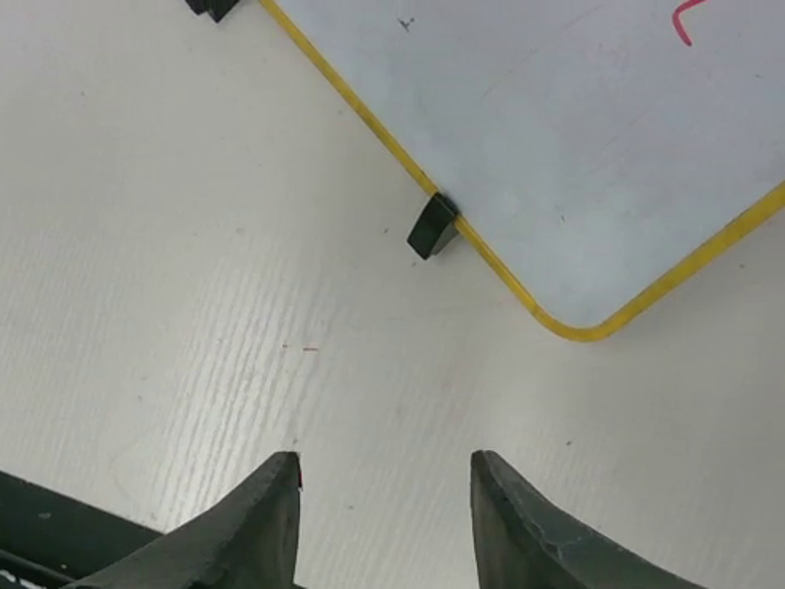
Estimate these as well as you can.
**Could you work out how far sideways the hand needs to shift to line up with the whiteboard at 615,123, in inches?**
Approximately 2.9 in right.

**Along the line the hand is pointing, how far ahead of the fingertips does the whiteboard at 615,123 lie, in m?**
Approx. 0.122 m.

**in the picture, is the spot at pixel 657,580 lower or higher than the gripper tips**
In the picture, the spot at pixel 657,580 appears lower than the gripper tips.

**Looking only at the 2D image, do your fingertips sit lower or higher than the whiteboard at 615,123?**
The fingertips are lower in the 2D image.

